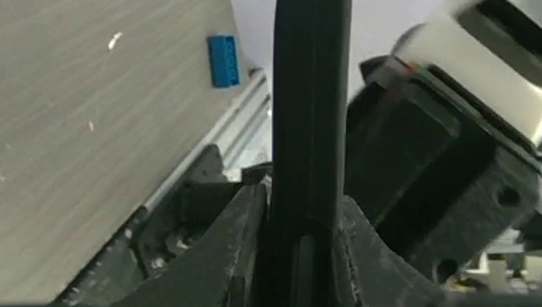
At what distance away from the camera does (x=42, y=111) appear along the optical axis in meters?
0.502

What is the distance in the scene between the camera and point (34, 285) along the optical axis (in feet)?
1.602

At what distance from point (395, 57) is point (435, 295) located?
0.526 ft

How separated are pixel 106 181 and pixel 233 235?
49.0cm

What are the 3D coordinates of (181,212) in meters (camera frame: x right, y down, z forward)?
(-0.091, 0.060, 0.672)

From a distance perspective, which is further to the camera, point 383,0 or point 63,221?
point 383,0

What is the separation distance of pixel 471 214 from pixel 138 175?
45.6cm

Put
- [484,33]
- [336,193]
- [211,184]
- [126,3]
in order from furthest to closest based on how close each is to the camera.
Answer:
1. [211,184]
2. [126,3]
3. [484,33]
4. [336,193]

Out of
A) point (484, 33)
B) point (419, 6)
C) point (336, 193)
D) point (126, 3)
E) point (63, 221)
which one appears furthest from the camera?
point (419, 6)

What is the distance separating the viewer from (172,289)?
0.274ft

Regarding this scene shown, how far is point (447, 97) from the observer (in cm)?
21.5

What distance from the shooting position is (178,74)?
705 millimetres

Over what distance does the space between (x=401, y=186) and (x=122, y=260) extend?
0.424m

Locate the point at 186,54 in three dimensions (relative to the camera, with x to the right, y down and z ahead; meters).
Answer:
(-0.095, -0.113, 0.727)

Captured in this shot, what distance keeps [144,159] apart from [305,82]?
547mm

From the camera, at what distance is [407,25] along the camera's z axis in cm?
83.8

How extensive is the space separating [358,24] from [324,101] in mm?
780

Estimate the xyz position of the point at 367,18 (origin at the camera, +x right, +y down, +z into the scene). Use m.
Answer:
(0.131, -0.183, 0.852)

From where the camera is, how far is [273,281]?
0.363 ft

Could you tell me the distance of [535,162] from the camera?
0.710 ft

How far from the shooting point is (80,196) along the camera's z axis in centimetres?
54.3

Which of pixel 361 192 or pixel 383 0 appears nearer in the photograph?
pixel 361 192

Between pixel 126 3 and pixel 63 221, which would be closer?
pixel 63 221
